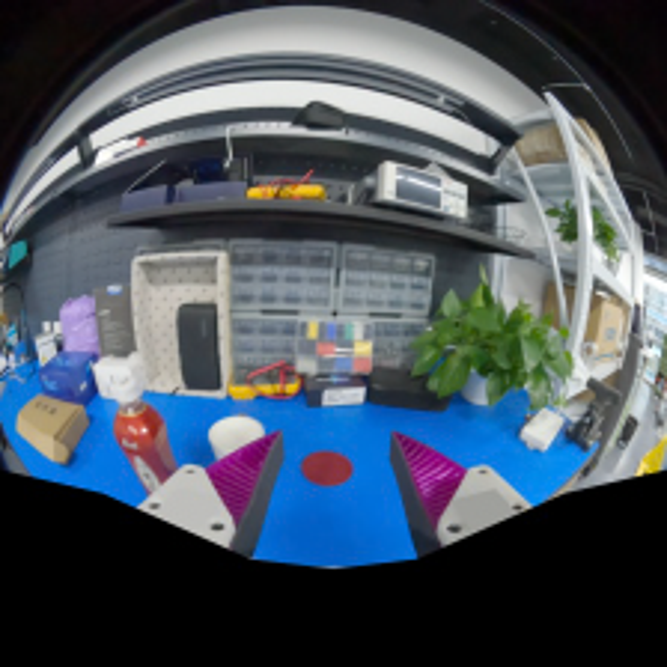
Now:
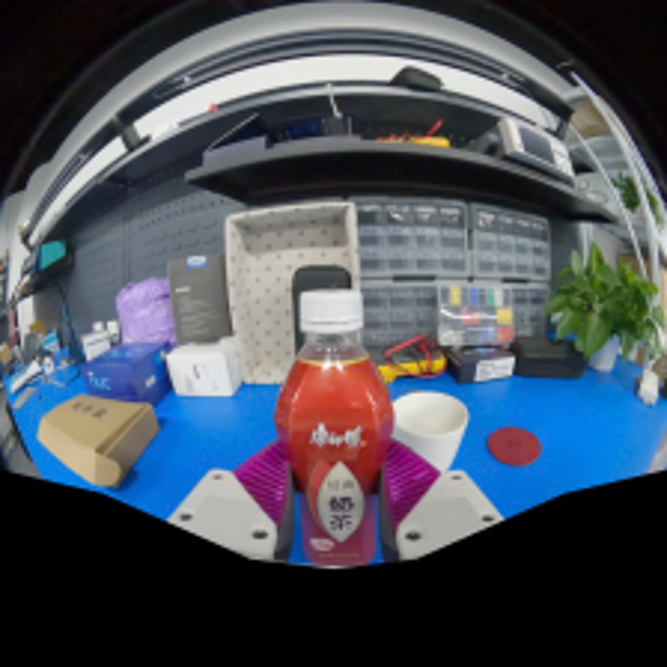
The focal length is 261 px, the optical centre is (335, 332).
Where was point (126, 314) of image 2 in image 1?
[67, 326]
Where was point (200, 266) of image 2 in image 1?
[117, 293]
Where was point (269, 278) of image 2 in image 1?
[165, 307]
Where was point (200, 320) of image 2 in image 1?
[117, 337]
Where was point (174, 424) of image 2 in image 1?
[98, 420]
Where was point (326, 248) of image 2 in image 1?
[206, 285]
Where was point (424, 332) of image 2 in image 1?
[288, 357]
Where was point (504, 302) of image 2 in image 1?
[364, 336]
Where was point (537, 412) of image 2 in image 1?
[368, 441]
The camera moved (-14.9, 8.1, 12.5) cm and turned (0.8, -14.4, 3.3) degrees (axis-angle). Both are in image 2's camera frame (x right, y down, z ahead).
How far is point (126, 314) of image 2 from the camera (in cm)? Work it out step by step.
In image 1: (67, 326)
Lens distortion: too large to triangulate
Depth by eye ≈ 50.8 cm
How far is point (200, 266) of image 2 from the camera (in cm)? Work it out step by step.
In image 1: (117, 293)
Lens distortion: too large to triangulate
Depth by eye ≈ 50.6 cm
